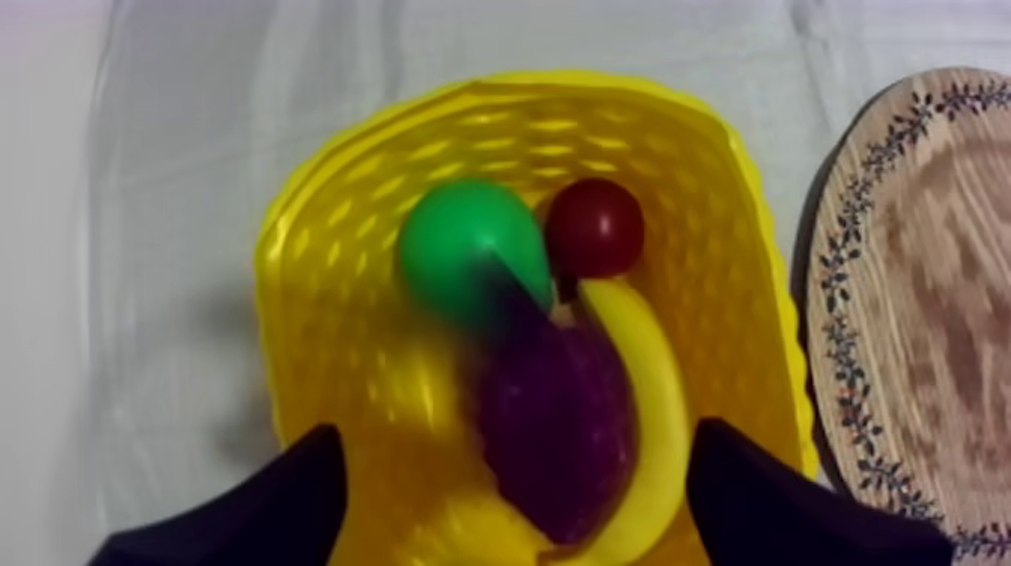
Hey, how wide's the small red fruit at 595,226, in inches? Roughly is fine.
2 in
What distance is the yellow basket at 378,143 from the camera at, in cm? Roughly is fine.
Its depth is about 22 cm.
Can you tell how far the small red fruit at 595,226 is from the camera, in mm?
Somewhere near 257 mm.
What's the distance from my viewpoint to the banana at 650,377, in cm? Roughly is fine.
Estimated at 26 cm.
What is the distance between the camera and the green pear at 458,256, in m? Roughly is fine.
Looks like 0.24 m.
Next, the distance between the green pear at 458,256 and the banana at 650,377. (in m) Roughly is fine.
Somewhere around 0.10 m.
